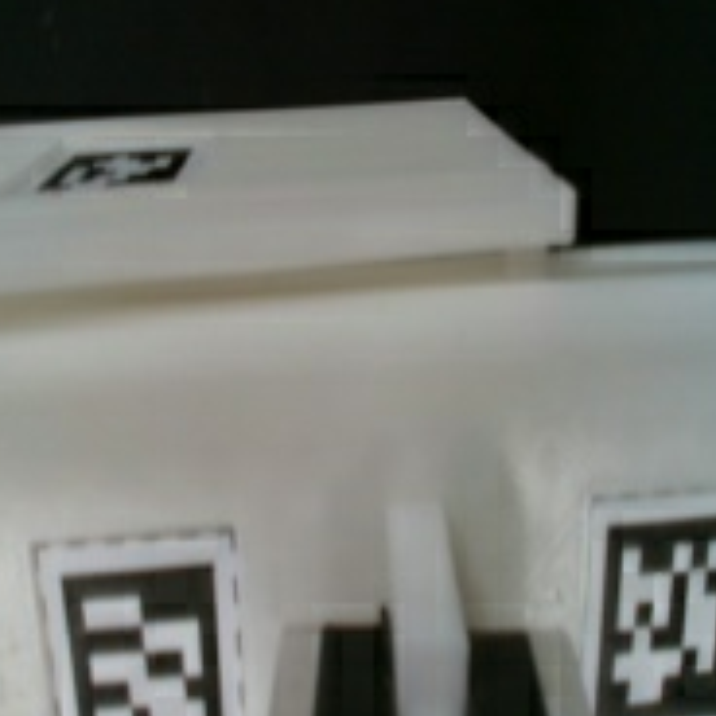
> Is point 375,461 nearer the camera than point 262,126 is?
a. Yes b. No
a
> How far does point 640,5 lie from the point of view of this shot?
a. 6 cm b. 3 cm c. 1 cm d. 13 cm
d
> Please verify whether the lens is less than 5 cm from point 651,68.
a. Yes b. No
b
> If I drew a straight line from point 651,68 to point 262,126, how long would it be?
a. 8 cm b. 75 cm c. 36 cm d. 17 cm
a
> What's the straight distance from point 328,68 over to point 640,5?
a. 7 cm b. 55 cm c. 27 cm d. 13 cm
a
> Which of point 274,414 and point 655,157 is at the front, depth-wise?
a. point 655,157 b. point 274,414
b
